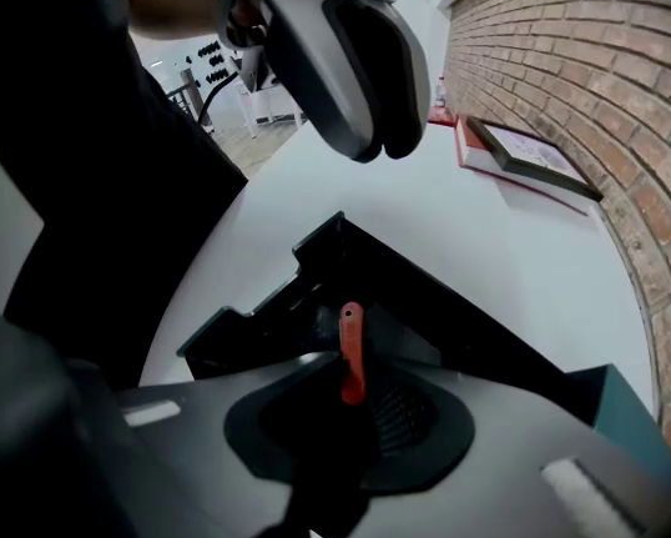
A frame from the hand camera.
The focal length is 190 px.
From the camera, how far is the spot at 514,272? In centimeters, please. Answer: roughly 13.3cm
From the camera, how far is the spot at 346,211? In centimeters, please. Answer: roughly 19.5cm
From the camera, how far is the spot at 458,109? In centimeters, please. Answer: roughly 91.2cm
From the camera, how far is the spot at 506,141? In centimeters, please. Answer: roughly 16.9cm
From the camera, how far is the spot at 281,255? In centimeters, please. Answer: roughly 17.9cm
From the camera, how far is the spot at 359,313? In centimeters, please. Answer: roughly 12.8cm
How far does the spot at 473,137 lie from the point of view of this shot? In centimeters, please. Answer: roughly 19.5cm
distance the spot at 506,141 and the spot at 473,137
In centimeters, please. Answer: roughly 5.1cm
